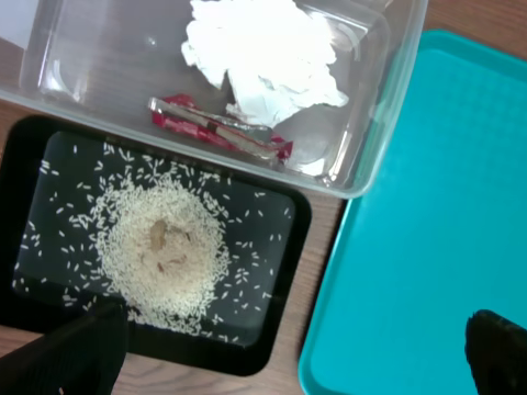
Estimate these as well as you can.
the teal tray @ (477, 230) distance along gripper axis (cm)	26.8
the black tray @ (23, 306) L-R distance from jaws (cm)	26.7 left
TCP advance needed to reach the black tray @ (23, 306) (cm)	19.0
lateral correction for the teal tray @ (477, 230) (cm)	19.8 right
